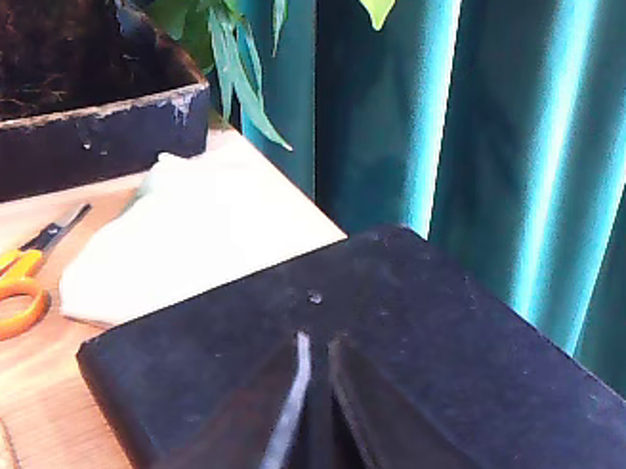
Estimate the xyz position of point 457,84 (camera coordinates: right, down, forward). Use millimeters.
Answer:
(113, -118, 675)

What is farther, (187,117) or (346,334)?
(187,117)

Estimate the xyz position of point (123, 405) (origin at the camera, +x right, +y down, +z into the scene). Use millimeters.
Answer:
(-62, 56, 288)

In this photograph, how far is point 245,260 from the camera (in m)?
0.364

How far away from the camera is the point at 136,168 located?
1.445 ft

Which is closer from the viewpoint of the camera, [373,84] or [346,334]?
[346,334]

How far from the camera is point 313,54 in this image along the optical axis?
0.571 meters

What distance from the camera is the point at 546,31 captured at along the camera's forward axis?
60.6 cm

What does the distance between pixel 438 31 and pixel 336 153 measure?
0.416 ft

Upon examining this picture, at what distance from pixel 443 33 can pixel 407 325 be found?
321 millimetres

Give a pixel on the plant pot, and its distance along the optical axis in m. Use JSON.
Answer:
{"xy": [65, 126], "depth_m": 0.402}

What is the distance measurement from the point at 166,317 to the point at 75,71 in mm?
191

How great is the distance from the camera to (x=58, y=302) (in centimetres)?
35.5

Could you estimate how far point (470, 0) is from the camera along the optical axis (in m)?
0.629

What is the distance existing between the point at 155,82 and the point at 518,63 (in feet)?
0.953

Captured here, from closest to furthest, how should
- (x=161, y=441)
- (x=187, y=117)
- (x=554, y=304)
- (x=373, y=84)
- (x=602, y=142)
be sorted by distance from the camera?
(x=161, y=441)
(x=187, y=117)
(x=373, y=84)
(x=602, y=142)
(x=554, y=304)

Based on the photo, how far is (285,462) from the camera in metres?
0.099

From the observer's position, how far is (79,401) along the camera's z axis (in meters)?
0.312
